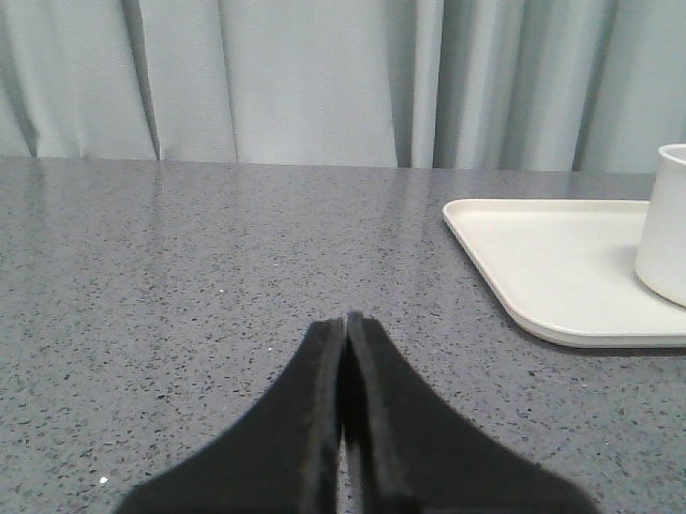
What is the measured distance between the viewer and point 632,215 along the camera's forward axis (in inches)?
18.64

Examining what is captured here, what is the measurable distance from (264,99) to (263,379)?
393 millimetres

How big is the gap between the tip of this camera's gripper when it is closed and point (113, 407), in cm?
15.1

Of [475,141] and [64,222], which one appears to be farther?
[475,141]

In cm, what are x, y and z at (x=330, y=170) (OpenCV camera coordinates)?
(-1.5, -7.2, 58.3)

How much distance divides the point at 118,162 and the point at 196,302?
0.336 meters

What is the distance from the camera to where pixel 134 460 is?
199mm

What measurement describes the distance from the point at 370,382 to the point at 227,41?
52.7cm

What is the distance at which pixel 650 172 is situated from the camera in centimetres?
63.8

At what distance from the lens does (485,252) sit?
39.0 centimetres

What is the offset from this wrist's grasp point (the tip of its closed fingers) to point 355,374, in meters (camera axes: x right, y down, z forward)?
(0.002, -0.009, -0.026)

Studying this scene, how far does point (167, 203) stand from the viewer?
45.9 cm

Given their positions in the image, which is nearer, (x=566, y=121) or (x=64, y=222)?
(x=64, y=222)

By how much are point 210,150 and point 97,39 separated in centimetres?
15.1

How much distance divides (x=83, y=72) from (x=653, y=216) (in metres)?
0.525

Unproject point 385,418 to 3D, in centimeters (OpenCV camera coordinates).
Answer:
(0.6, 2.5, 7.2)

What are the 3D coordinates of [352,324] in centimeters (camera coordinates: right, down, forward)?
(0.2, 1.9, 11.0)

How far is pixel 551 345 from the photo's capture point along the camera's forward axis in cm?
28.4

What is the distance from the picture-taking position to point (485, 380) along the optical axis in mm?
252

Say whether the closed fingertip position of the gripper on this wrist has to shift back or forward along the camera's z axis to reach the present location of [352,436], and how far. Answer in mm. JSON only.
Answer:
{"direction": "back", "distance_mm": 17}

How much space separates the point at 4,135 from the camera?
0.572 metres

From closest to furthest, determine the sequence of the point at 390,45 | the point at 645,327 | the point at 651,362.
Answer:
the point at 651,362, the point at 645,327, the point at 390,45

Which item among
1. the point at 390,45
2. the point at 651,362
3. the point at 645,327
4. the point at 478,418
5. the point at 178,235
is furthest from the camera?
the point at 390,45

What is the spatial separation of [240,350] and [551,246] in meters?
0.257

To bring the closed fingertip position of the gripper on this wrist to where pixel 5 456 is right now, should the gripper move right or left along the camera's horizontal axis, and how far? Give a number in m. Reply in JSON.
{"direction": "left", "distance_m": 0.125}

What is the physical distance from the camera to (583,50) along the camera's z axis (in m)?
0.568
